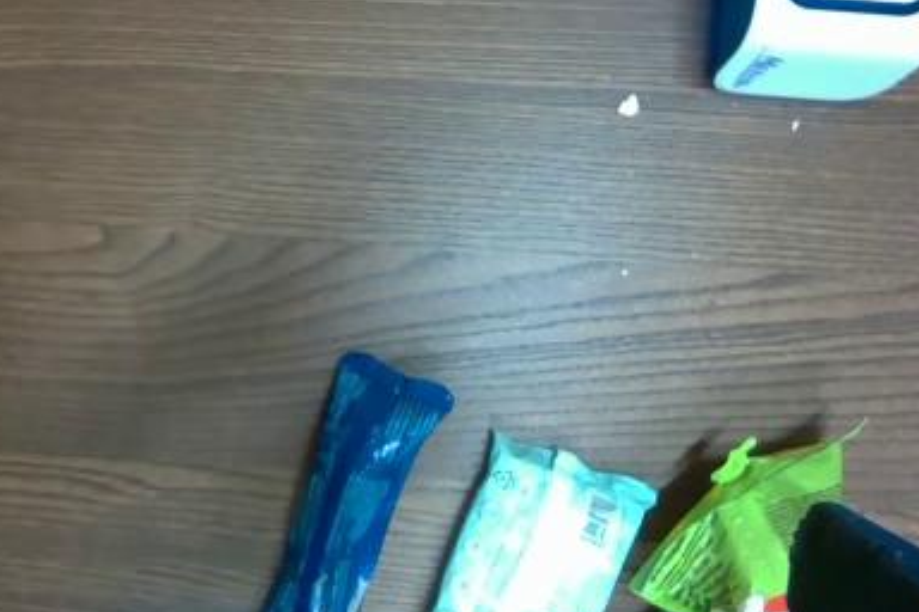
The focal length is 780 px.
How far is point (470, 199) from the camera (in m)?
0.415
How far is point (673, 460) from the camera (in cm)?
40.4
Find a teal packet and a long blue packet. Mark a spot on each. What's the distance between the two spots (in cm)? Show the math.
Teal packet: pixel (554, 519), depth ~ 37.3 cm
Long blue packet: pixel (391, 409), depth ~ 37.7 cm
Gap in the image plane ~ 9.4 cm
Depth gap = 37.7 - 37.3 = 0.4 cm
Total distance = sqrt(gap in the image plane**2 + depth gap**2) = sqrt(9.4**2 + 0.4**2) = 9.4 cm
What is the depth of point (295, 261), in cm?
41.4
